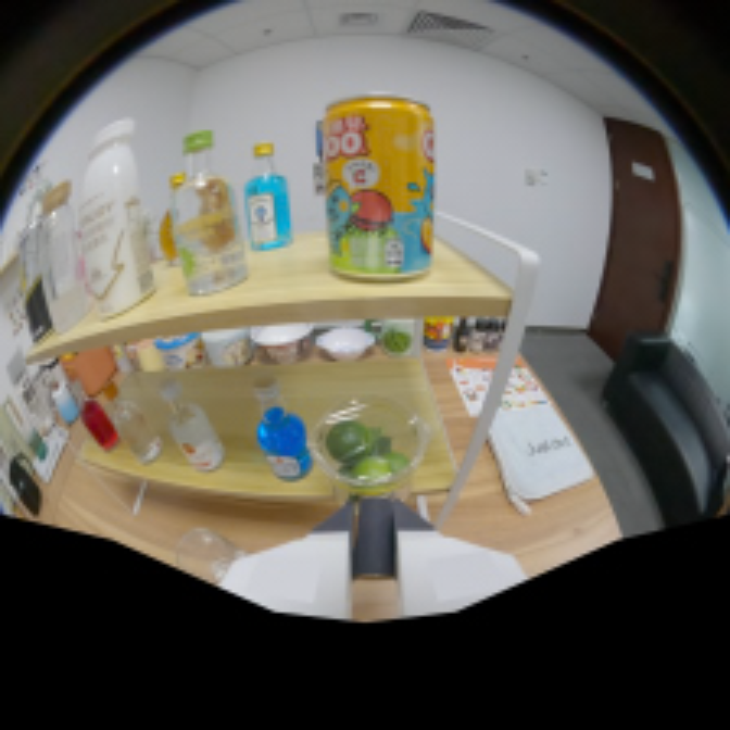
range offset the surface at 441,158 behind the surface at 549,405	37.6 inches
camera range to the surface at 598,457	44.5 inches
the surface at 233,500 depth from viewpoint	14.4 inches
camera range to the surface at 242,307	4.7 inches
